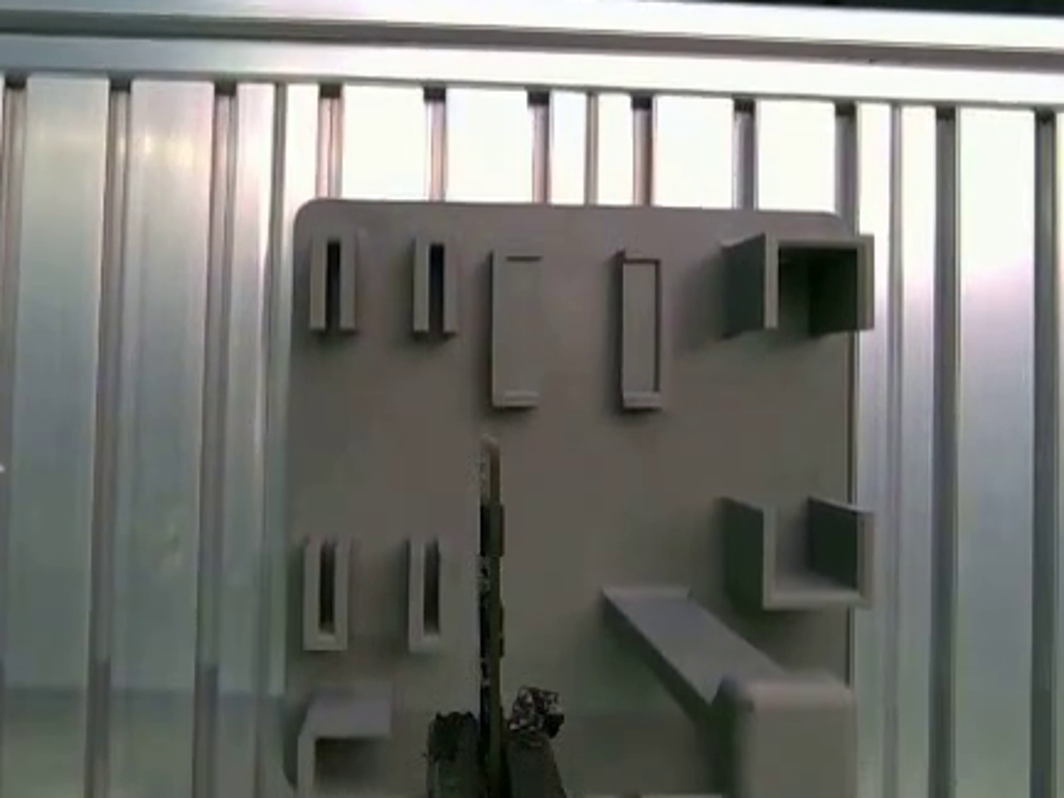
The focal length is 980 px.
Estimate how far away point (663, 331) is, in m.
0.350
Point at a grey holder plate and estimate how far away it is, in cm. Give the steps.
Location: (653, 358)
Endpoints: (578, 789), (583, 210)
Apparent span = sqrt((583 - 578)^2 + (789 - 210)^2) = 579 px
True span: about 21.3 cm
Distance from the camera = focal length * true span / apparent span = 980 * 21.3 / 579 = 36.1 cm
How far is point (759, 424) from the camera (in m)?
0.362
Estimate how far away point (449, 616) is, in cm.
33.8
